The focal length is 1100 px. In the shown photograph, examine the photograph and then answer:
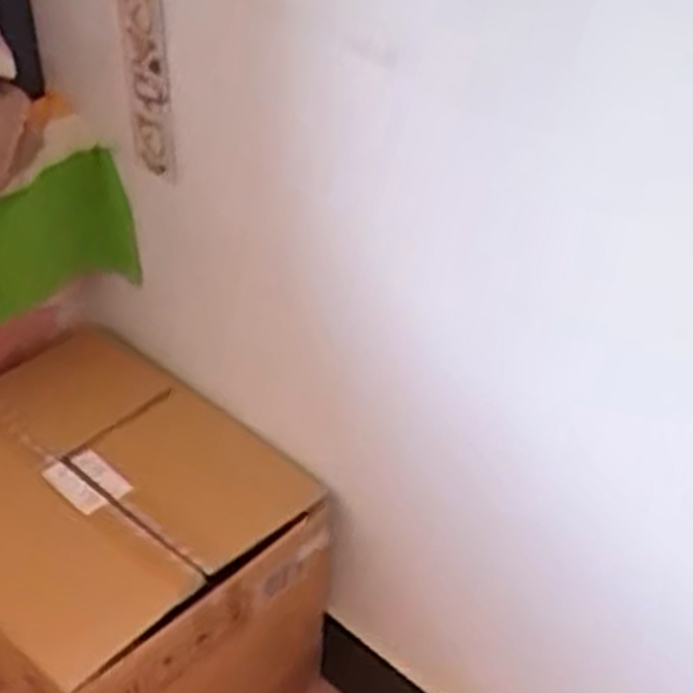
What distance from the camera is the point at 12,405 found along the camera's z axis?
1.211m

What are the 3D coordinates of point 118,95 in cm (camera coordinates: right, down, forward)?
(-23.1, -25.4, 110.1)

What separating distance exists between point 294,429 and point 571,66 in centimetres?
69.3

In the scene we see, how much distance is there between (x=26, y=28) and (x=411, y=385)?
1.783 ft

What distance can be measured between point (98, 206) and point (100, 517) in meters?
0.335

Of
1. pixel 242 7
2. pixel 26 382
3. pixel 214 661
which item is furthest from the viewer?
pixel 26 382

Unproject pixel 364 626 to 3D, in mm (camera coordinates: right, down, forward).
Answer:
(20, 319, 1245)

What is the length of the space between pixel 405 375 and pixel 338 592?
0.320 meters

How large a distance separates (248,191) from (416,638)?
51.4cm

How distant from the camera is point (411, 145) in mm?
892

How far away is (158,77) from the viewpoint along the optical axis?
3.472 feet

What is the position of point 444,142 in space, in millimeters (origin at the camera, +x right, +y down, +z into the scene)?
(74, -156, 845)

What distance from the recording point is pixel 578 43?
1.887 ft

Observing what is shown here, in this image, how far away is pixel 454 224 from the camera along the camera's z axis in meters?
0.908

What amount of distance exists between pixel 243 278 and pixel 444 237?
31.6cm

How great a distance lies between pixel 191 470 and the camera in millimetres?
1148

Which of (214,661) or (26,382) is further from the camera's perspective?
(26,382)

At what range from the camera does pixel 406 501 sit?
3.759 feet

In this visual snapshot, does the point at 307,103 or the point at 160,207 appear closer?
the point at 307,103

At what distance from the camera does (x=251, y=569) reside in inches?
42.93

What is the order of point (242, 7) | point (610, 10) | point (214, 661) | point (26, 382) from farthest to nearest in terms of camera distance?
point (26, 382) → point (214, 661) → point (242, 7) → point (610, 10)

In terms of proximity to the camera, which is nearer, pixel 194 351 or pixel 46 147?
pixel 46 147

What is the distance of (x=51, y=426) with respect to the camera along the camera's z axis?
3.942 ft
